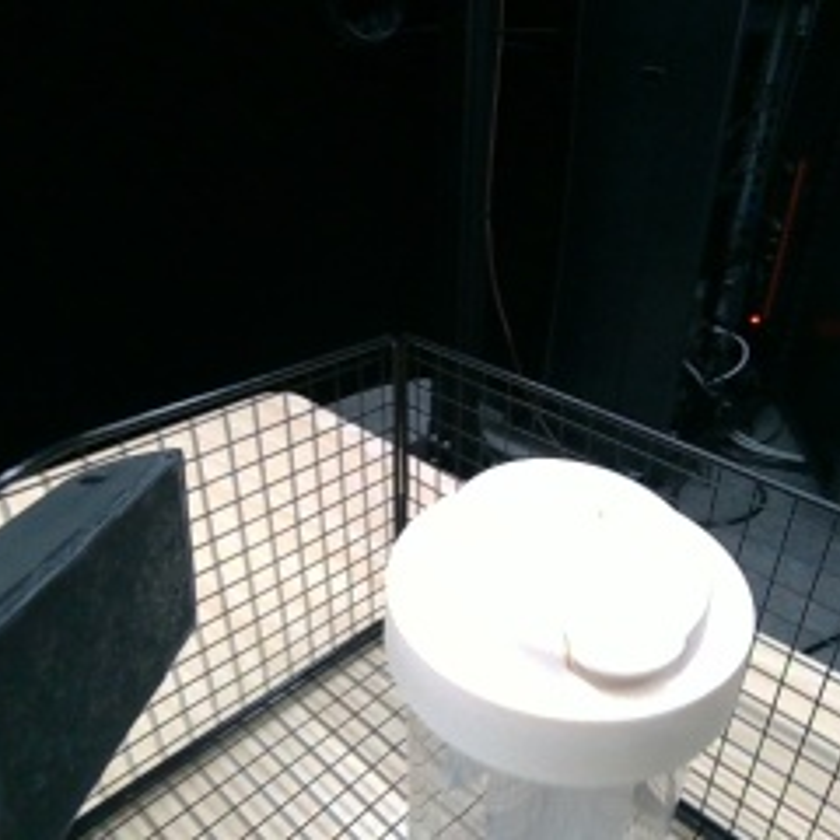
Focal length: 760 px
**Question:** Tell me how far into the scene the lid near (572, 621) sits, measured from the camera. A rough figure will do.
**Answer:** 15 cm

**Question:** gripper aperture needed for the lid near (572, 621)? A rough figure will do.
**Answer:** 8 cm

